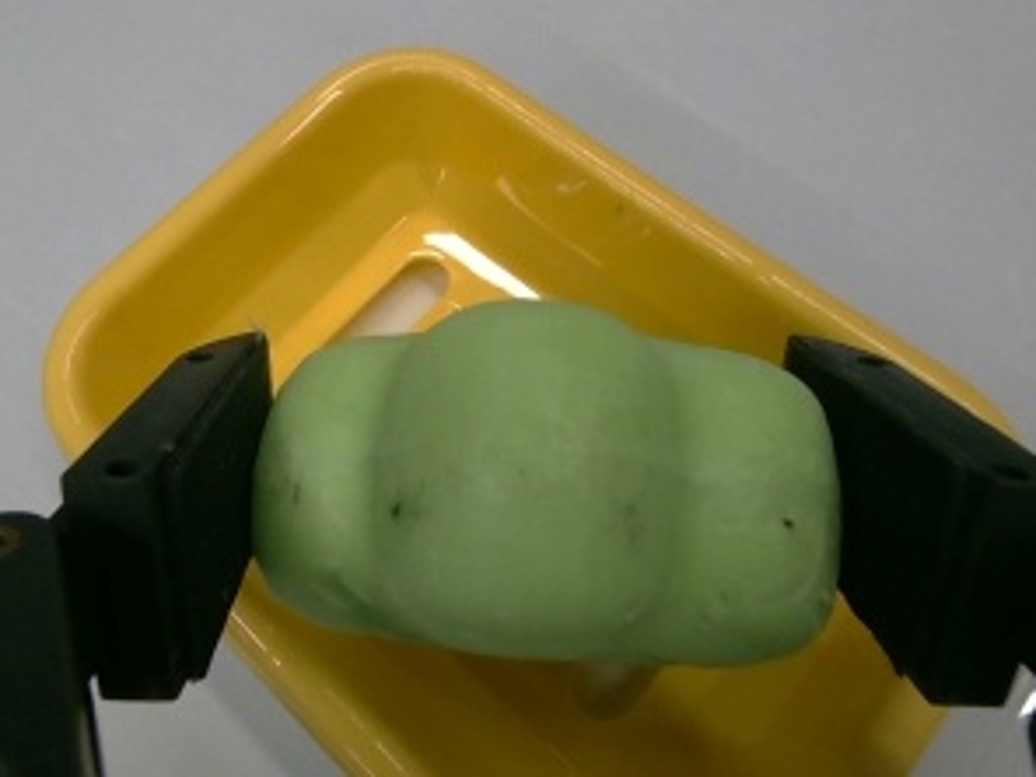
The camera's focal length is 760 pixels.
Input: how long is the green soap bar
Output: Best guess, 61 mm.
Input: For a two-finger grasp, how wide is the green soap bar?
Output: Around 33 mm across.
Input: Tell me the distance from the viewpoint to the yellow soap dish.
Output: Approximately 140 mm.
